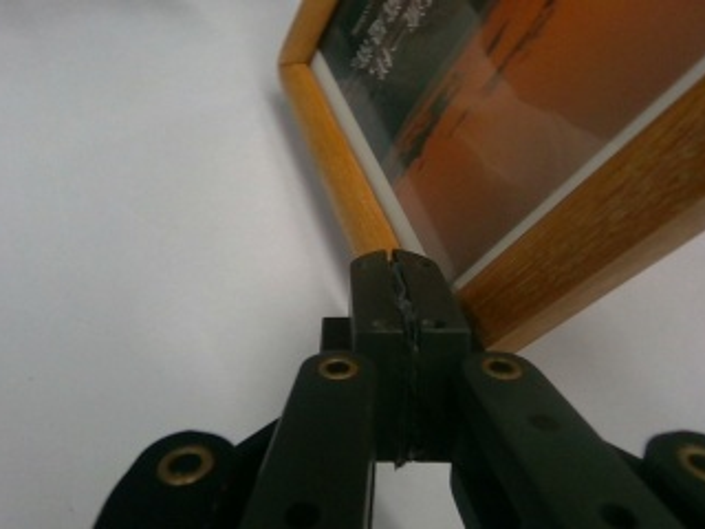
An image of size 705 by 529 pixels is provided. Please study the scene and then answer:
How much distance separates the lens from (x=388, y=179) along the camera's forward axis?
11.7 centimetres

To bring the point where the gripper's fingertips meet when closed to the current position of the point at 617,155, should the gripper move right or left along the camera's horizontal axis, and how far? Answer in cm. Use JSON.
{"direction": "right", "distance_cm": 3.0}

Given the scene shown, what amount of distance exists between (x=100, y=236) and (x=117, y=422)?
56 mm

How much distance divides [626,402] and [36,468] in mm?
145

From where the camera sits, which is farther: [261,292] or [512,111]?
[261,292]

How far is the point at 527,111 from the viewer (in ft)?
0.312

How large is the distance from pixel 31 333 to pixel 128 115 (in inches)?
3.26

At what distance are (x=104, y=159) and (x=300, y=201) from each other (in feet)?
0.219

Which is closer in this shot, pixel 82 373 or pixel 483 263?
pixel 483 263

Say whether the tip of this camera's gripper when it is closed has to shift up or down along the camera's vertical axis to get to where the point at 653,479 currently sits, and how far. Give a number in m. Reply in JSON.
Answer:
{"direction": "down", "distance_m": 0.019}

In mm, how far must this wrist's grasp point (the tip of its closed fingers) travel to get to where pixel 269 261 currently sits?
44

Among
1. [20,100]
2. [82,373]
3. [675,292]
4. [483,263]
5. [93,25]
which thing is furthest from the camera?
[93,25]

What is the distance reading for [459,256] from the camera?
0.306ft

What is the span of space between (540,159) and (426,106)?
0.099ft

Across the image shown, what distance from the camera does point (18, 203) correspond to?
0.145m

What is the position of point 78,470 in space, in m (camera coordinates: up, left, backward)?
(-0.047, 0.063, -0.108)

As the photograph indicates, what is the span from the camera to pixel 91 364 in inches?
4.75

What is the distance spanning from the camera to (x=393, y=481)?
112mm

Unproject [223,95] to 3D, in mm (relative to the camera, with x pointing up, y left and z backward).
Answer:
(62, 48, -176)

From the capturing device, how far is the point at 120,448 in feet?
0.365

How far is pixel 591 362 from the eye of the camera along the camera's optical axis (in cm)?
13.0

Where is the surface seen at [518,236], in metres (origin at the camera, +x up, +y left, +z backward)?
(0.005, -0.028, -0.081)

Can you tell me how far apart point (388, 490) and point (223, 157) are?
0.374 ft

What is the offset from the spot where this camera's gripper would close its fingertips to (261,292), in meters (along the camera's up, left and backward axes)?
(-0.001, 0.034, -0.023)

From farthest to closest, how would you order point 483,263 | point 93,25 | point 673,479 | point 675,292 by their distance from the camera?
point 93,25, point 675,292, point 483,263, point 673,479

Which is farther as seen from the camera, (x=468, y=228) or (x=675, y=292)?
(x=675, y=292)

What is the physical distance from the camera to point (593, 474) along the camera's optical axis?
0.052m
